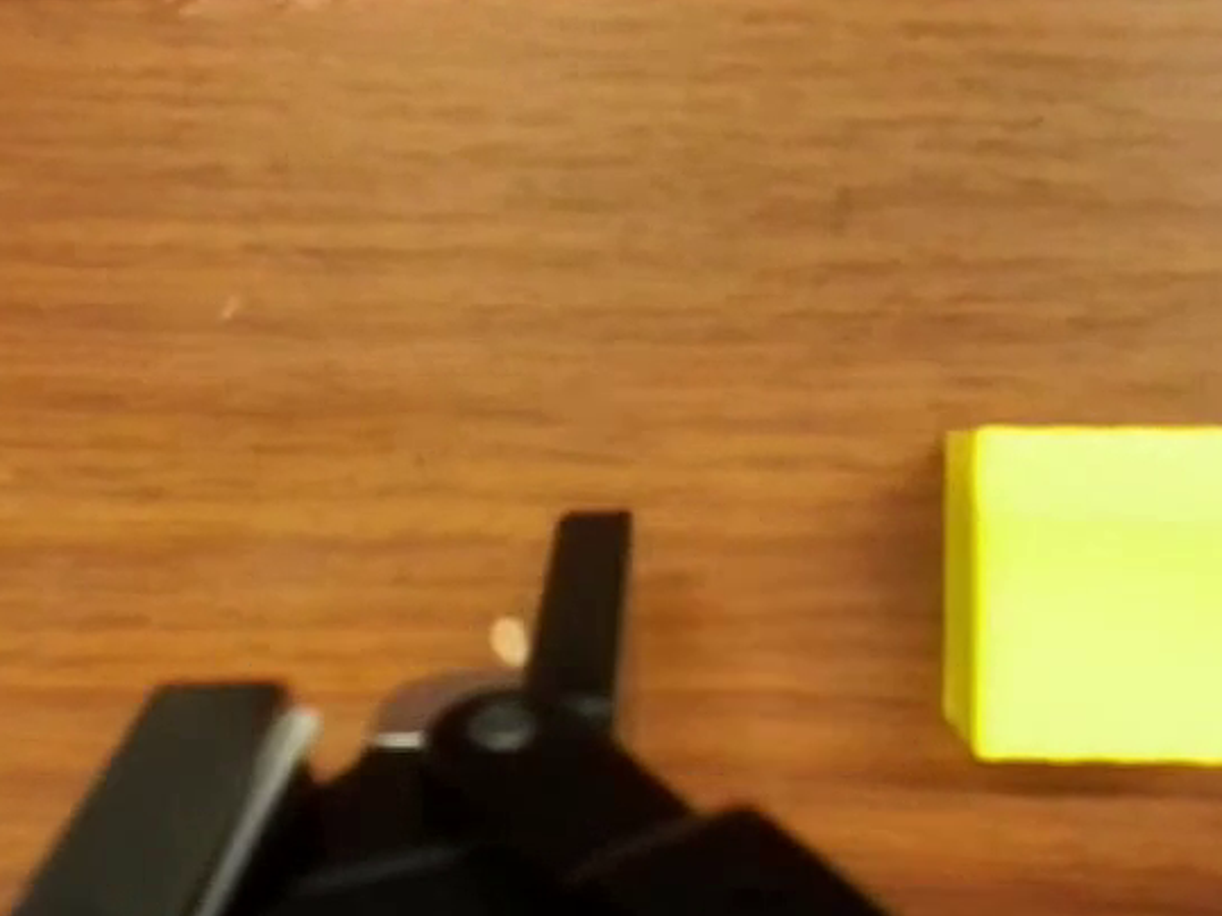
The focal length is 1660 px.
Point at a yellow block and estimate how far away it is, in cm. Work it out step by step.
Position in the image: (1116, 527)
Edge pixels: (1122, 429), (1122, 760)
Size in the image = 760 - 429 = 331 px
Actual size ~ 3.3 cm
Distance = focal length * actual size / size in the image = 1660 * 3.3 / 331 = 16.5 cm
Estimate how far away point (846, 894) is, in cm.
9.3
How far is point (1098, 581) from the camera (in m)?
0.167
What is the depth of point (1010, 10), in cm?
19.3
